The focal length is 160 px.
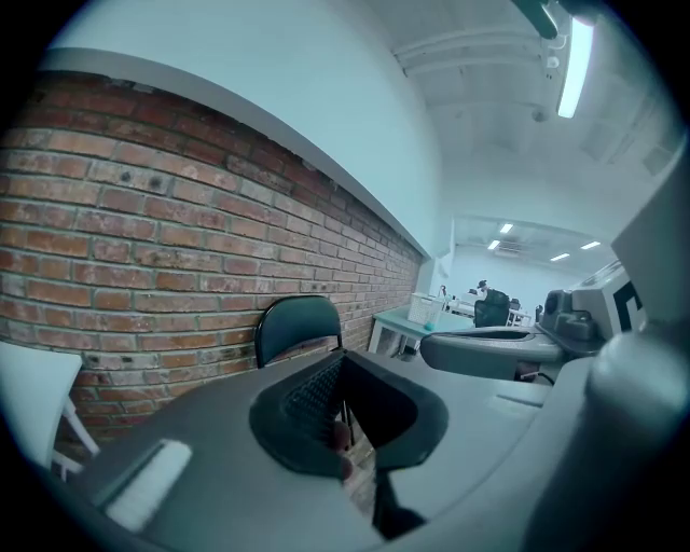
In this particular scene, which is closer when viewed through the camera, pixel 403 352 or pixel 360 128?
pixel 360 128

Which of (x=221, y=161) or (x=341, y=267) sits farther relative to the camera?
(x=341, y=267)

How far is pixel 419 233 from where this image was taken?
4.591ft

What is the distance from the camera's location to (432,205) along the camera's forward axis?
1.706m

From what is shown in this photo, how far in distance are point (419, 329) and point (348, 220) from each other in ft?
2.853

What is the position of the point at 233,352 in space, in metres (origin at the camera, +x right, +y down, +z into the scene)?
(-0.370, 0.271, 0.455)

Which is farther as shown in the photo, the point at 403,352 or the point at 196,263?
the point at 403,352

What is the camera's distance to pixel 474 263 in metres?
4.827

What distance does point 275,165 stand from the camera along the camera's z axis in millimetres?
462

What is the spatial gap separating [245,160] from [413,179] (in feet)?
3.761

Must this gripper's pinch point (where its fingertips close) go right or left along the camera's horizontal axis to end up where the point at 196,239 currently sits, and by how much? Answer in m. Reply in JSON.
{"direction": "left", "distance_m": 0.394}

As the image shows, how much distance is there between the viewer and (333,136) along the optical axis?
44.5cm

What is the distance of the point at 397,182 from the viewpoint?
0.869 meters

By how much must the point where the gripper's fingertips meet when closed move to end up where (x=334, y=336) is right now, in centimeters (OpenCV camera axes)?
(-5.6, 31.8, 77.8)

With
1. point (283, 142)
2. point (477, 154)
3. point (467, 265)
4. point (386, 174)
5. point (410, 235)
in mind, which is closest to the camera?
point (283, 142)

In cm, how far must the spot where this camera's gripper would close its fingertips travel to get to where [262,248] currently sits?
48.9

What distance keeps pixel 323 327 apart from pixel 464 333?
0.622m

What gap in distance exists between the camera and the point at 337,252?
2.583ft

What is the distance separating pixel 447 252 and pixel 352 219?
2045mm

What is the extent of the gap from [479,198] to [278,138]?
102.37 inches

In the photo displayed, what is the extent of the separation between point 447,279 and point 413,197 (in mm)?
5416

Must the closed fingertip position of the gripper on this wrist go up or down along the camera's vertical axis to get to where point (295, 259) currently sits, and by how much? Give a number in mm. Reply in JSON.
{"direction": "up", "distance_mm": 102}

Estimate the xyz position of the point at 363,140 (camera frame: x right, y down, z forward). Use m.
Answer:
(0.086, -0.546, 0.563)

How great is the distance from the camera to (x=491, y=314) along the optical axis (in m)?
1.361

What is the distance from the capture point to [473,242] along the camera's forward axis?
4929 millimetres

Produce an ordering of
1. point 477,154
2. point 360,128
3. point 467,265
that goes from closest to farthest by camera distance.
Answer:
1. point 360,128
2. point 477,154
3. point 467,265

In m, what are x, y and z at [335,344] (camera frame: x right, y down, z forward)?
(-0.043, 0.426, 0.905)
